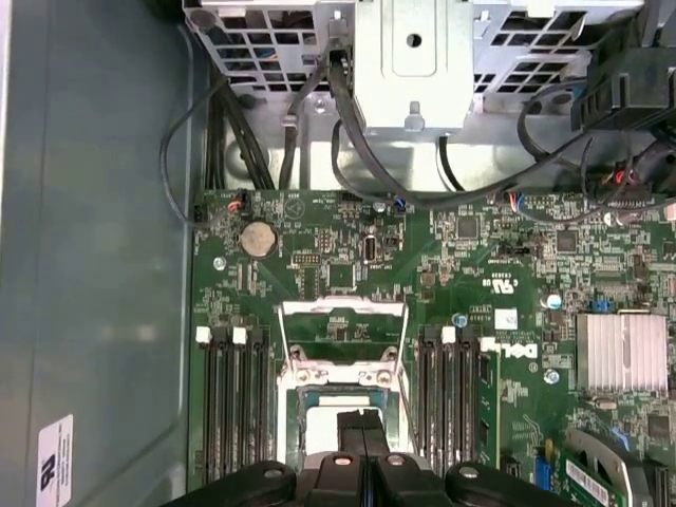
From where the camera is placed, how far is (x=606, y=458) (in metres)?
0.185

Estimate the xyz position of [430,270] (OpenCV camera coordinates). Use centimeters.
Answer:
(5.5, 0.8, 24.6)

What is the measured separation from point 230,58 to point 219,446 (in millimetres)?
215

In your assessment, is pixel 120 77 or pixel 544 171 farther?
pixel 544 171

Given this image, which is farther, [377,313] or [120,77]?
[377,313]

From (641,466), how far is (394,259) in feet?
0.483

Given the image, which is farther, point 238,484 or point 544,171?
point 544,171

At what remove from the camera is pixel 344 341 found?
0.803 ft

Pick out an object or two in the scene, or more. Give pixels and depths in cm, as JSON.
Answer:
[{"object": "cpu", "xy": [317, 428], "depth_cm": 23.4}]

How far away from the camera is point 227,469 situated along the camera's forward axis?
23.8 cm

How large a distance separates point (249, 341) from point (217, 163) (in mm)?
114

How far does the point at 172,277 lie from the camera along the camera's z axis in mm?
228

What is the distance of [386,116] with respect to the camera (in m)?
0.168

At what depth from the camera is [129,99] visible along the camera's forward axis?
0.182 metres

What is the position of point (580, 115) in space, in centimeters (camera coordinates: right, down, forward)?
(11.6, -6.8, 19.7)

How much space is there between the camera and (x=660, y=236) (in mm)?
243

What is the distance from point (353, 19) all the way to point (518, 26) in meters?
0.077

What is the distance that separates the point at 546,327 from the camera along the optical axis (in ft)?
0.795
